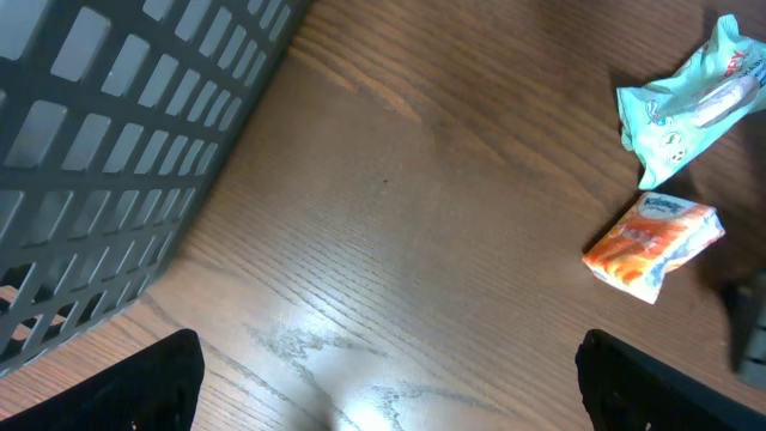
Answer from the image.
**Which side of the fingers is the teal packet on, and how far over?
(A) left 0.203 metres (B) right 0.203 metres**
B

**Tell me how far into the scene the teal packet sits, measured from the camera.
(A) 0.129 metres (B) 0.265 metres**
B

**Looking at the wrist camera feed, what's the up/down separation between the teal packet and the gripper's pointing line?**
up 0.019 metres

